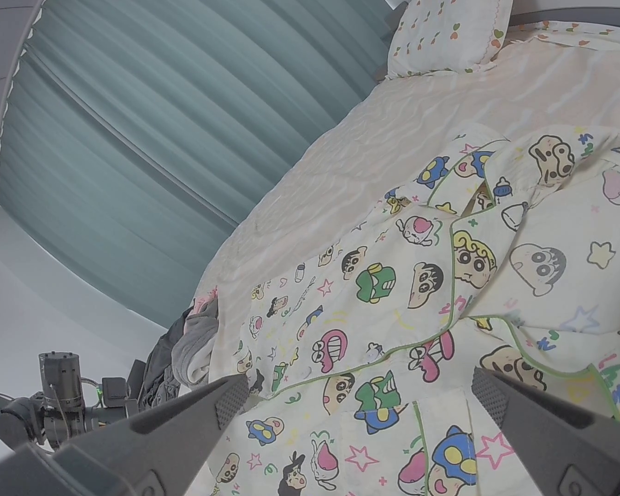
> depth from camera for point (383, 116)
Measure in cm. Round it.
Close to 62 centimeters.
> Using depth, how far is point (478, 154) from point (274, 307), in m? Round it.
The distance is about 0.39 meters.
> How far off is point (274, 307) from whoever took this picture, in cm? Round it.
Somewhere near 43 centimeters.
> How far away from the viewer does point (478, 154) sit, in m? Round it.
The camera is 0.19 meters from point (478, 154).
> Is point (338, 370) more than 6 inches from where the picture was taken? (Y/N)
Y
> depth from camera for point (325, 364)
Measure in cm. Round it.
About 24 centimeters.
